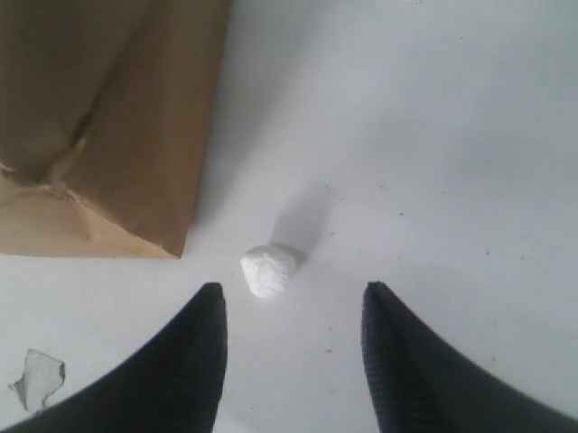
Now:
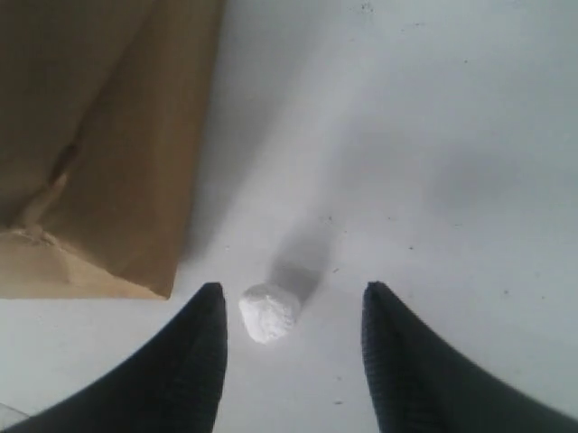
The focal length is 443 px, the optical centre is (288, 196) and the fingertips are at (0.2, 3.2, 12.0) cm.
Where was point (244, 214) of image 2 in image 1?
[249, 183]
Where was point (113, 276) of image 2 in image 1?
[128, 233]
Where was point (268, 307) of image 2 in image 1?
[266, 263]
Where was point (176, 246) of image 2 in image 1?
[185, 211]
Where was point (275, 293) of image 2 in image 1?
[273, 252]
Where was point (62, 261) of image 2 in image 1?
[83, 216]
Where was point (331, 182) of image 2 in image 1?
[331, 156]
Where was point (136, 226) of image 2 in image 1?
[148, 190]
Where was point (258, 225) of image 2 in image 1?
[262, 193]
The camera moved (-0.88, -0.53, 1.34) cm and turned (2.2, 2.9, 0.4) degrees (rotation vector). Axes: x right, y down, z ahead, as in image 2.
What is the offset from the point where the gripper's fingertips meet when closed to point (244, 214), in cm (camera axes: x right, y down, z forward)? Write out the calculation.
Same point in image 1: (249, 183)
Lens distortion: small
Without the rotation = (249, 183) rotated by (-2.2, -2.9, -0.4) degrees = (226, 200)
Parallax in x = 226 - 244 = -18 px
Pixels from centre = 226 - 288 = -62 px
Depth = (focal length * move right - pixels from centre * move ahead) / parallax = (443 * (-0.88) - (-62) * 1.34) / (-18) = (-389.84 - (-83.08)) / (-18) = -306.76 / (-18) = 17.0 cm
Right of the camera = (x - centre x) * depth / focal length = (244 - 288) * 17.0 / 443 = -1.7 cm
Down from the camera = (y - centre y) * depth / focal length = (214 - 196) * 17.0 / 443 = 0.7 cm
Offset = (right, down, depth) - fingertips = (-1.7, 0.7, 17.0) - (0.2, 3.2, 12.0) = (-1.9, -2.5, 5.0) cm
Between the fingers? no
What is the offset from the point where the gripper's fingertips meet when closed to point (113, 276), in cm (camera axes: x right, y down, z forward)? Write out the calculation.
Same point in image 1: (128, 233)
Lens distortion: small
Without the rotation = (128, 233) rotated by (-2.2, -2.9, -0.4) degrees = (102, 252)
Parallax in y = 252 - 276 = -24 px
Pixels from centre = 252 - 196 = 56 px
Depth = (focal length * move down - pixels from centre * move ahead) / parallax = (443 * (-0.53) - 56 * 1.34) / (-24) = (-234.79 - 75.04) / (-24) = -309.83 / (-24) = 12.9 cm
Right of the camera = (x - centre x) * depth / focal length = (113 - 288) * 12.9 / 443 = -5.1 cm
Down from the camera = (y - centre y) * depth / focal length = (276 - 196) * 12.9 / 443 = 2.3 cm
Offset = (right, down, depth) - fingertips = (-5.1, 2.3, 12.9) - (0.2, 3.2, 12.0) = (-5.3, -0.9, 0.9) cm
Between the fingers? no
